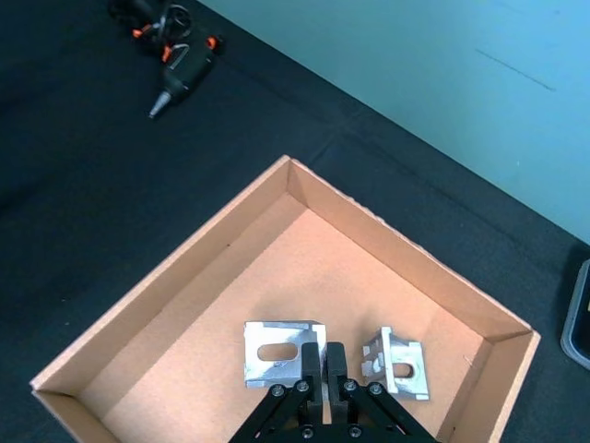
The z-distance from the camera to the surface at column 175, row 34 is 322 millimeters.
The camera sees the surface at column 81, row 242 at a depth of 255 millimeters.
Of the surface at column 336, row 420 and the surface at column 442, row 182, the more distant from the viewpoint is the surface at column 442, row 182.
Looking through the camera, the surface at column 347, row 45 is about 652 millimeters away.
The actual distance between the surface at column 81, row 242 and the surface at column 442, row 182 is close to 293 millimeters.
The estimated depth of the surface at column 243, row 386 from the camera is 219 millimeters.
In this image, the depth of the surface at column 436, row 262 is roughly 235 millimeters.
